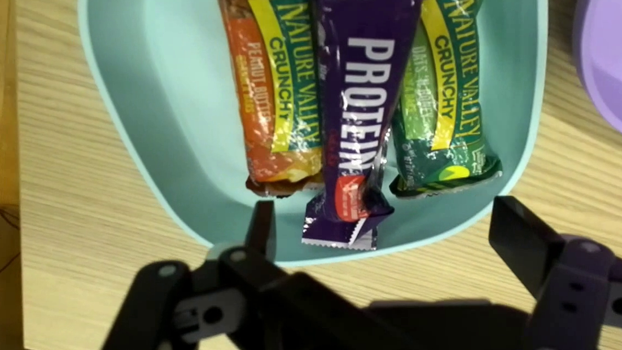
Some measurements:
The actual distance between point (482, 160) and point (587, 85) is close to 5.1cm.
The camera depth at point (373, 323) is 7.9cm.
Between point (439, 203) and point (587, 85), the one closer to the camera is point (587, 85).
